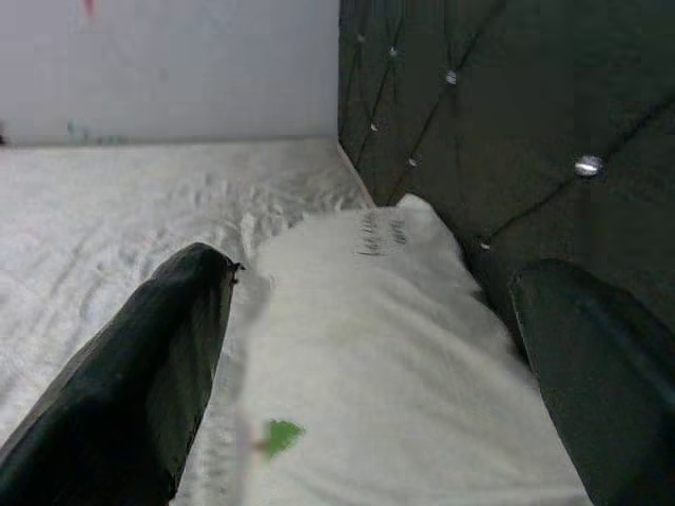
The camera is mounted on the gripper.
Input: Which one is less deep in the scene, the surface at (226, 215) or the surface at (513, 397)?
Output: The surface at (513, 397), by the look of it.
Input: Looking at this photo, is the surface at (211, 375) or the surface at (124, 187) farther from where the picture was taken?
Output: The surface at (124, 187) is the farther one.
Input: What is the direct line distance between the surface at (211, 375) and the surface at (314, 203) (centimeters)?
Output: roughly 94.1 cm
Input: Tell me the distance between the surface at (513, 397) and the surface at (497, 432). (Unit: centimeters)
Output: About 3.9 cm.
